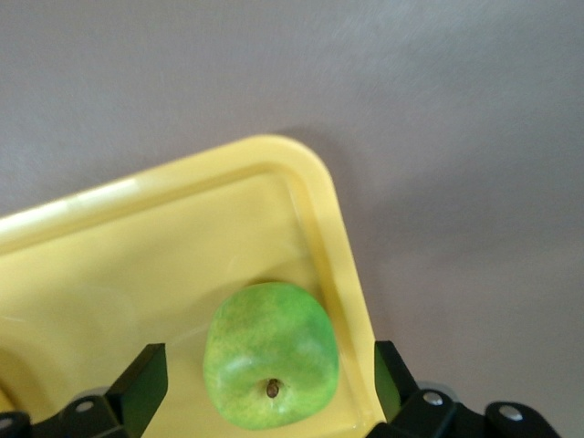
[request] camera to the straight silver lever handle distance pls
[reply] no straight silver lever handle in view
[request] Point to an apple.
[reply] [271, 367]
